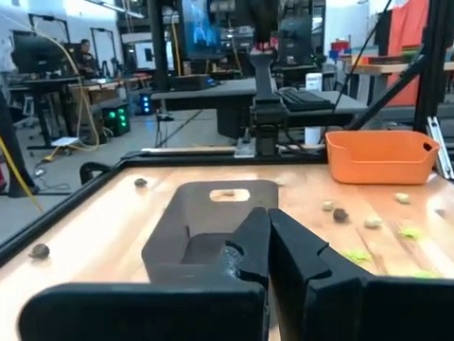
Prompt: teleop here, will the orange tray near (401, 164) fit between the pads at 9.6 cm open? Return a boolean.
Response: False

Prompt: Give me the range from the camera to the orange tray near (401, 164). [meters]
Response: The estimated depth of the orange tray near (401, 164) from the camera is 0.580 m.

